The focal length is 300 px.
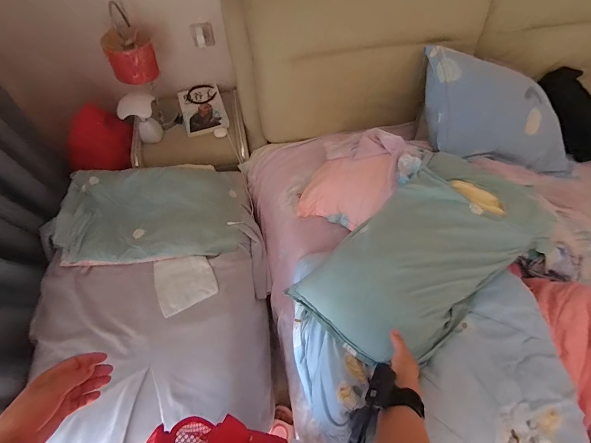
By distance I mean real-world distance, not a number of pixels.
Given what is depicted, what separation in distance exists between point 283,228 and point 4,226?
39.71 inches

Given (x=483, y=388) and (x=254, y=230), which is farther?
(x=254, y=230)

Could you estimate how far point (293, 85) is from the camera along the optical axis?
130.7cm

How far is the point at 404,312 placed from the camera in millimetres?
712

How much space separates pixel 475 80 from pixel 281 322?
3.690ft

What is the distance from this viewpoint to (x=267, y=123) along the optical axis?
1.347 meters

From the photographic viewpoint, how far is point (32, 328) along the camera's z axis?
1060 millimetres

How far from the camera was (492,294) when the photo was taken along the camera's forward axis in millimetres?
769

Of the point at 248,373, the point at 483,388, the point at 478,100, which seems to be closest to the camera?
the point at 483,388

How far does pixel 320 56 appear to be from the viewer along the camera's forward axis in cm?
129.4

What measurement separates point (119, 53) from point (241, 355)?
3.882 feet

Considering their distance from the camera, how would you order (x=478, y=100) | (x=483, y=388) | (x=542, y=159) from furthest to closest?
(x=542, y=159) → (x=478, y=100) → (x=483, y=388)

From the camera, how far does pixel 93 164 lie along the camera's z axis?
1.212m

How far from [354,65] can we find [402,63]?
0.206 m

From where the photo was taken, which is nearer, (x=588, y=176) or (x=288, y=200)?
(x=288, y=200)

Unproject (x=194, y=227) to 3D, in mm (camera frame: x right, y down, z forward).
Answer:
(-361, 21, 1059)

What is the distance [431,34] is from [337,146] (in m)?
0.638

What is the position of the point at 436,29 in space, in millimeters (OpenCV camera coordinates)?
(587, -801, 1237)

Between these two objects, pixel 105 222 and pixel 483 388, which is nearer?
pixel 483 388

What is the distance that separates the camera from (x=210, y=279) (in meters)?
1.036

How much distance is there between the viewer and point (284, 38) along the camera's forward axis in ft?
4.006

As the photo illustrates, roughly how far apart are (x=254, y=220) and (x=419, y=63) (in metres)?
0.994

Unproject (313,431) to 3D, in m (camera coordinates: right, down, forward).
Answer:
(0.053, 0.619, 0.874)
